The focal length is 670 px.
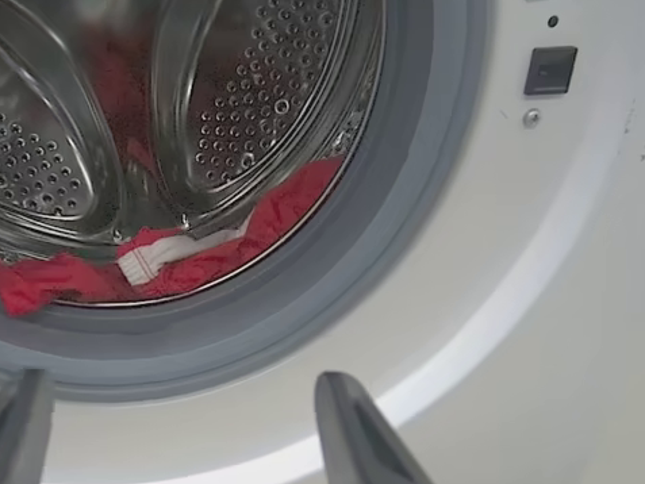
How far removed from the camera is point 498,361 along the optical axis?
0.371 m

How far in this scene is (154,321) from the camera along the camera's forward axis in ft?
1.167

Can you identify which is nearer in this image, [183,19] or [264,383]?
[264,383]

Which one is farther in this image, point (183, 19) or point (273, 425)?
point (183, 19)

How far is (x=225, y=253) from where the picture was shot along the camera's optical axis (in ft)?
1.327

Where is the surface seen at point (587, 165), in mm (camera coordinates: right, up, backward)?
(120, 34, -338)

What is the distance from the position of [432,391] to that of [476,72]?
16.9cm

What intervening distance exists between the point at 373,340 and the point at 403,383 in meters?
0.035

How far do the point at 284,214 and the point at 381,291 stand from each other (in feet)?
0.301

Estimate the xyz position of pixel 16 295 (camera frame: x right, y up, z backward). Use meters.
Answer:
(-0.167, -0.030, -0.338)

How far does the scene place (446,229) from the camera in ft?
1.127

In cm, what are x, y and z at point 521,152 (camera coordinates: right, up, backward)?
(8.9, 4.0, -33.3)

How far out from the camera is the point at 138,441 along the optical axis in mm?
352

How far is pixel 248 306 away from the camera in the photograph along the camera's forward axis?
0.350 meters

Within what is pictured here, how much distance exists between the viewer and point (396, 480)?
74 millimetres

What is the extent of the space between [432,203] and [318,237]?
0.061 meters

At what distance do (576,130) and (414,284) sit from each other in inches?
4.04

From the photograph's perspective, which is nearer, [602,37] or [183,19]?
[602,37]

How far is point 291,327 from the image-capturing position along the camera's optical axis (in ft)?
1.117

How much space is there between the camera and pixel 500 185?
1.112ft

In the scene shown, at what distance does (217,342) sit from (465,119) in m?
0.159
